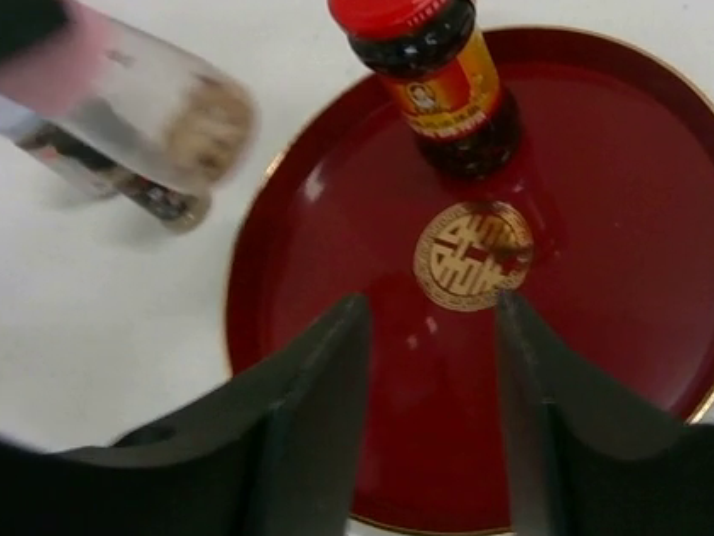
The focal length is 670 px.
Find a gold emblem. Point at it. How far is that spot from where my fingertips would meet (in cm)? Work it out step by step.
Where the fingertips would meet: pixel (431, 307), depth ≈ 14.9 cm
Gold emblem: pixel (475, 252), depth ≈ 38.1 cm
Ahead = object depth − fingertip depth = 38.1 − 14.9 = 23.2 cm
Right of the fingertips ≈ 1.7 cm
Down from the fingertips ≈ -0.1 cm
Distance = √(ahead² + right² + down²) = √(23.2² + 1.7² + (-0.1)²) = 23.3 cm
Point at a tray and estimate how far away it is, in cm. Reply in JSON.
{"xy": [623, 213], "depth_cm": 36.4}
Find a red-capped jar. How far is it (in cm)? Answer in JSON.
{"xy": [403, 5], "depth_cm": 29.8}
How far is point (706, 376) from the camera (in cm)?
30.1
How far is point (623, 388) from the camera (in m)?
0.09
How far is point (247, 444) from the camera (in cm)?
6.9
